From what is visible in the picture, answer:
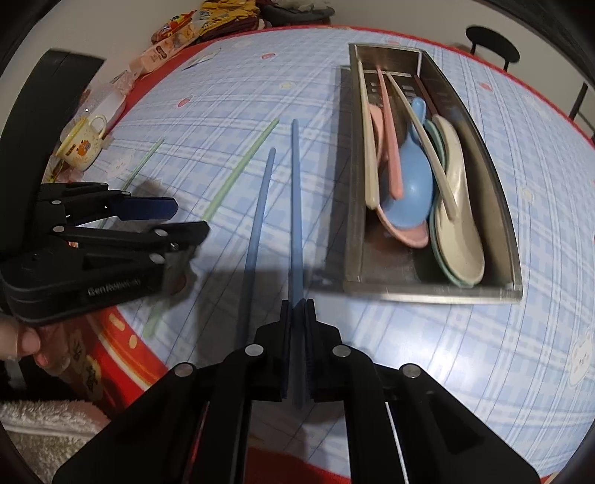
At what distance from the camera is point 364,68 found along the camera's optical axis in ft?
0.697

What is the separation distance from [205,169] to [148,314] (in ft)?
0.451

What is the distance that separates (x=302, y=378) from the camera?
0.381ft

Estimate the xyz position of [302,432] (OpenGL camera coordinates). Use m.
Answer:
(0.004, -0.109, -0.103)

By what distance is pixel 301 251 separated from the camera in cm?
14.5

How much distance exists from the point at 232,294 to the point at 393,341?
0.104m

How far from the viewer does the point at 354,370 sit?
6.7cm

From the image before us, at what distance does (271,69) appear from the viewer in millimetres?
257

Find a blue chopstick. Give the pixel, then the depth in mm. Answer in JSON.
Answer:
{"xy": [296, 209], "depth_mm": 157}

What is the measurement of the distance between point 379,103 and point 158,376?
12.29 inches

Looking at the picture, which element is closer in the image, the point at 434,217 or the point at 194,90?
the point at 434,217

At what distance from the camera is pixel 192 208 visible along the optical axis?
7.07 inches

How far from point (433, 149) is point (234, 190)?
154 millimetres

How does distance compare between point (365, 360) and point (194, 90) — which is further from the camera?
point (194, 90)

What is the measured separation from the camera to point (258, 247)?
5.99 inches

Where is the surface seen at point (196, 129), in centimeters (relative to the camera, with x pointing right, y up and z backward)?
(-11.8, 14.0, -22.8)

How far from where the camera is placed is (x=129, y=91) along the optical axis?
0.431 m

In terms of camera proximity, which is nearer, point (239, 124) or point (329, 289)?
point (329, 289)
